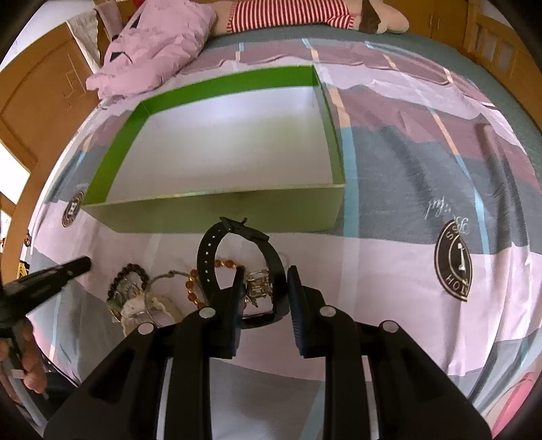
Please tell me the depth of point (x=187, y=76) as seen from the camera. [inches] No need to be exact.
Around 17 inches
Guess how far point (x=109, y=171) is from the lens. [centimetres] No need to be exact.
Around 21 centimetres
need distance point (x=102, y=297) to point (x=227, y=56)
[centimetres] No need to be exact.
Around 63 centimetres
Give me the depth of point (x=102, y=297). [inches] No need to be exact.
Around 8 inches
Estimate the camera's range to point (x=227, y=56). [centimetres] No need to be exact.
Around 45 centimetres
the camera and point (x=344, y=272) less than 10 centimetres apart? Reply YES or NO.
NO
